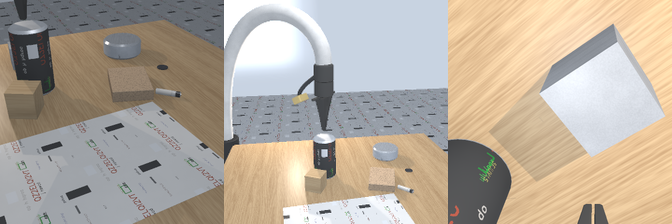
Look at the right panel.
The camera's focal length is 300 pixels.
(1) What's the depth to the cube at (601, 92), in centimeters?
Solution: 14.7 centimeters.
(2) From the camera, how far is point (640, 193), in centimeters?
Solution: 23.1 centimeters.
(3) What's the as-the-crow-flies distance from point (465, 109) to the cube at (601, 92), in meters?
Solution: 0.109 meters.
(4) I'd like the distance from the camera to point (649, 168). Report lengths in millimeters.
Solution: 219 millimeters.
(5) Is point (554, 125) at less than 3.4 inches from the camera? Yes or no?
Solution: No.
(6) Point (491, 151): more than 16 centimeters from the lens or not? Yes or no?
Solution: Yes.
